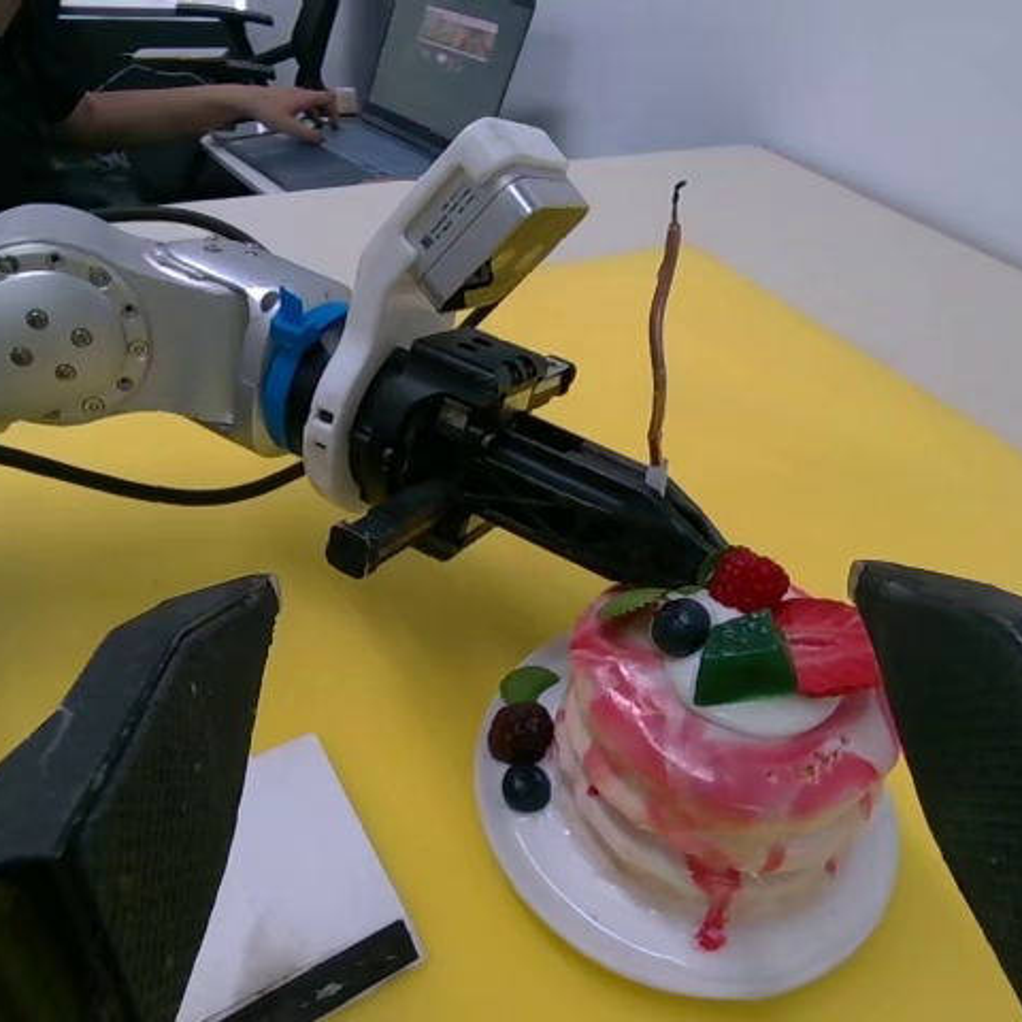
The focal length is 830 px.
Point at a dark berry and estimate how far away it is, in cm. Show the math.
Position in the image: (524, 729)
Endpoints: (520, 703), (520, 763)
Size in pixels = 763 - 703 = 60 px
Actual size ≈ 1.8 cm
Depth = focal length · actual size / size in pixels = 830 · 1.8 / 60 = 24.9 cm
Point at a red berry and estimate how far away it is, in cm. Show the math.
Position in the image: (750, 584)
Endpoints: (717, 566), (782, 599)
Size in pixels = √((782 - 717)² + (599 - 566)²) = 73 px
Actual size ≈ 1.8 cm
Depth = focal length · actual size / size in pixels = 830 · 1.8 / 73 = 20.5 cm
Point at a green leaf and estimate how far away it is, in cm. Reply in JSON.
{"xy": [524, 682], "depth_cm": 27.0}
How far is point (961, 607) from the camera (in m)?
0.08
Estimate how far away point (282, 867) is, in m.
0.23
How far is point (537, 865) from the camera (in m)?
0.23
